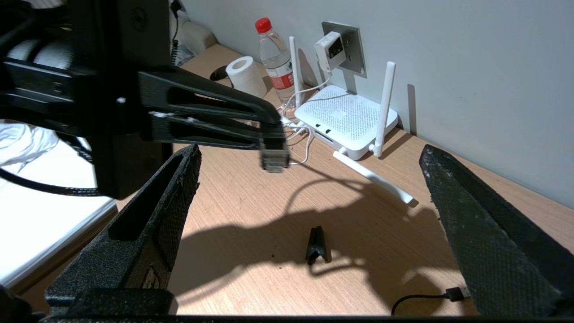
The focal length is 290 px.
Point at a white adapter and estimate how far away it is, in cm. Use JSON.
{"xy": [329, 48], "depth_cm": 52.7}
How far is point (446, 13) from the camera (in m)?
0.350
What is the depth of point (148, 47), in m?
0.170
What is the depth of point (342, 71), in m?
0.607
